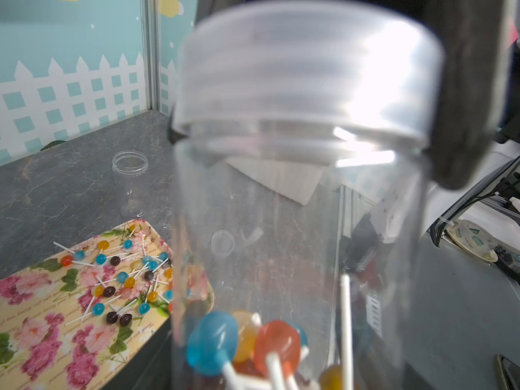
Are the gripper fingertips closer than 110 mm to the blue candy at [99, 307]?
no
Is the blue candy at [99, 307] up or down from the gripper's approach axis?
down
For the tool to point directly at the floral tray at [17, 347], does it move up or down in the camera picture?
down
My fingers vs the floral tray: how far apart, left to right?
left 255 mm
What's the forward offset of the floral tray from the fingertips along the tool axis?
approximately 69 mm
